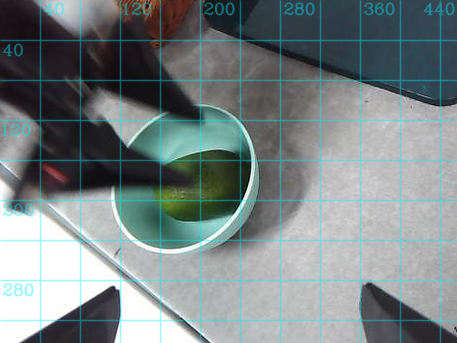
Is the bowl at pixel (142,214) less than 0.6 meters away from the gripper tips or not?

yes

